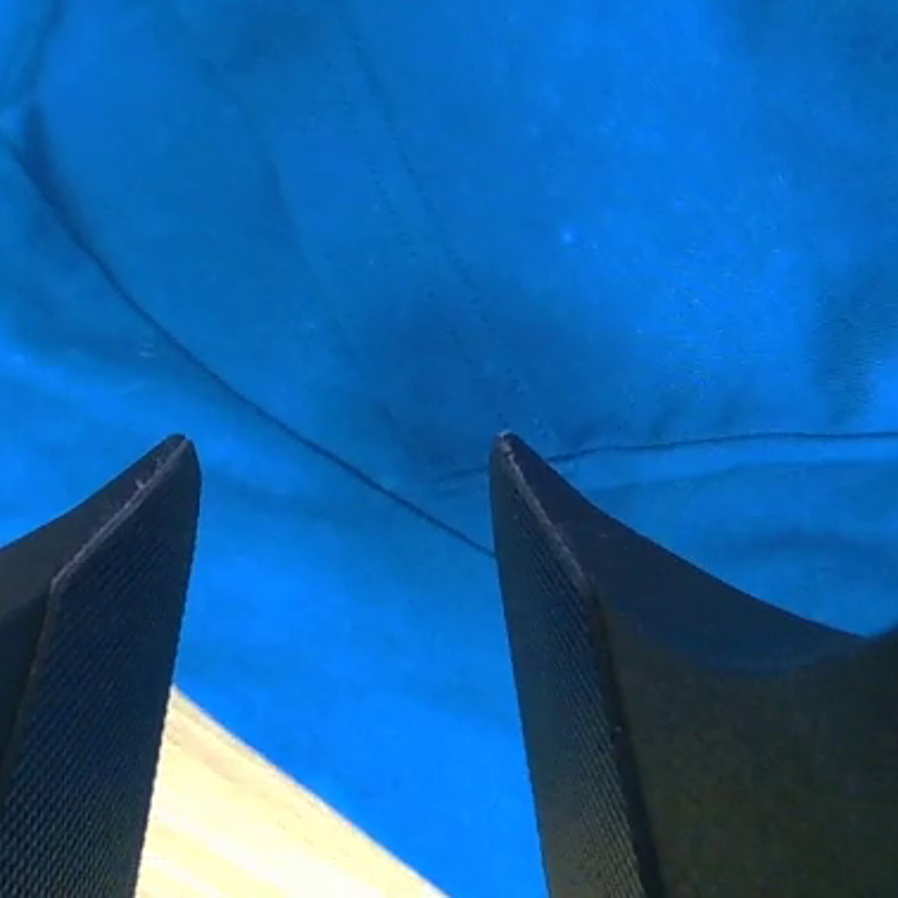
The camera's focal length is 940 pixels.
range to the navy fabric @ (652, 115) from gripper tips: 3 inches
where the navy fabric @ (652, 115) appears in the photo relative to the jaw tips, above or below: above
